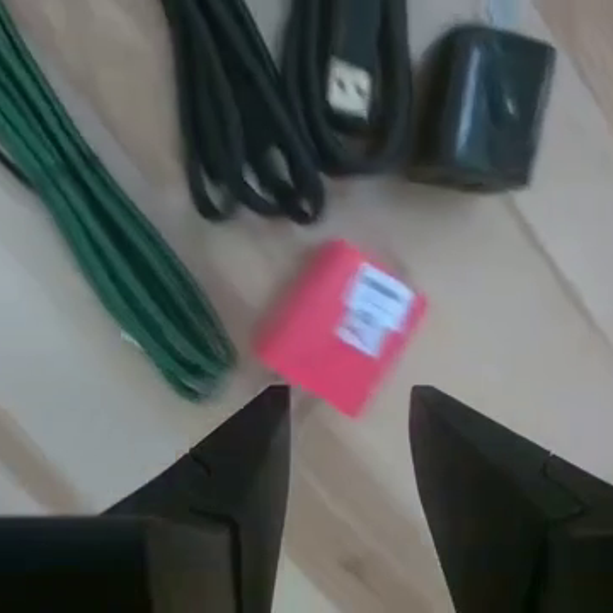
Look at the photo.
Relative to where the jaws point in the wrist view, the boxy pink charger located at x=341, y=324 is 3 mm up.
The fingertips would draw even with the boxy pink charger located at x=341, y=324 after a forward move of 35 mm.
